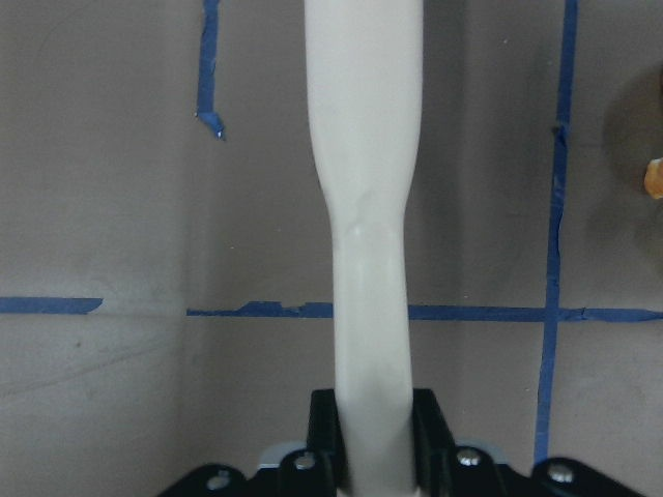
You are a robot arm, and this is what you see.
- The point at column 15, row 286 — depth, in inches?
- Roughly 11.7in from the viewpoint.
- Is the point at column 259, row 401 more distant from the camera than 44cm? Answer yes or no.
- no
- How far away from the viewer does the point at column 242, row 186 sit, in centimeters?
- Depth: 31.1cm.
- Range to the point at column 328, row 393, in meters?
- 0.154m or so.
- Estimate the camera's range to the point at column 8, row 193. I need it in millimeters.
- Its depth is about 294mm.
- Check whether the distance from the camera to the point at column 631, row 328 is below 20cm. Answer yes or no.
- no
